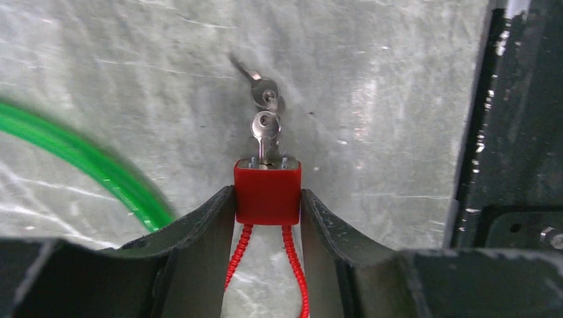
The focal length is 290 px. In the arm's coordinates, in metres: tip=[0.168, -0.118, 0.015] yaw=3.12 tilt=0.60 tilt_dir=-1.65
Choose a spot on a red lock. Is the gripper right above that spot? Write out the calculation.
Red lock: at (266, 182)
Going straight down, the gripper lands at: (269, 194)
Error right in the image ≈ -0.001 m
Error up in the image ≈ 0.010 m
Image right, in the arm's axes = (cos(yaw), sin(yaw)) = (cos(3.12), sin(3.12)) = (-1.000, 0.022)
Image up, in the arm's axes = (-sin(yaw), cos(yaw)) = (-0.022, -1.000)
Move = error right × image right + error up × image up = -0.001 × (-1.000, 0.022) + 0.010 × (-0.022, -1.000) = (0.001, -0.010) m
Goal = tip + move = (0.168, -0.118) + (0.001, -0.010) = (0.169, -0.128) m
Distance to move = √(0.001² + (-0.010)²) = 0.010 m
Lined up (within 0.02 m)? 0.010 < 0.02, so yes
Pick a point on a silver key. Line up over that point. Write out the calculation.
Silver key: at (266, 128)
Going straight down, the gripper lands at: (269, 194)
Error right in the image ≈ -0.001 m
Error up in the image ≈ 0.034 m
Image right, in the arm's axes = (cos(yaw), sin(yaw)) = (cos(3.12), sin(3.12)) = (-1.000, 0.022)
Image up, in the arm's axes = (-sin(yaw), cos(yaw)) = (-0.022, -1.000)
Move = error right × image right + error up × image up = -0.001 × (-1.000, 0.022) + 0.034 × (-0.022, -1.000) = (0.000, -0.034) m
Goal = tip + move = (0.168, -0.118) + (0.000, -0.034) = (0.168, -0.152) m
Distance to move = √(0.000² + (-0.034)²) = 0.034 m
Already lined up (within 0.02 m)? 0.034 ≥ 0.02, so no
